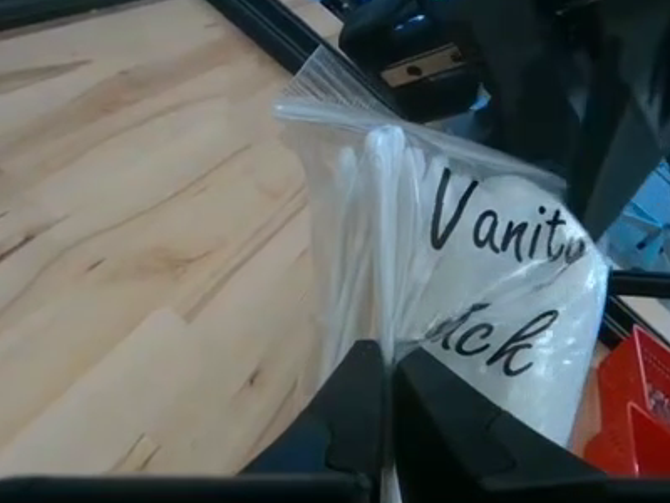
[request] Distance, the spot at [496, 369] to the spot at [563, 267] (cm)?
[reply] Best guess: 2.7 cm.
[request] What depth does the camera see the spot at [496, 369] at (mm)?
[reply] Roughly 110 mm.
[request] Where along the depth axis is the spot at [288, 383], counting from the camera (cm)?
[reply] The spot at [288, 383] sits about 35.2 cm away.
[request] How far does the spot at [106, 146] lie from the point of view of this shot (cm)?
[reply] Its depth is about 39.0 cm.
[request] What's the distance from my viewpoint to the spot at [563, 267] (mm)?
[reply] About 117 mm.
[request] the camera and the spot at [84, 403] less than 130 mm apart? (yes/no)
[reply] No
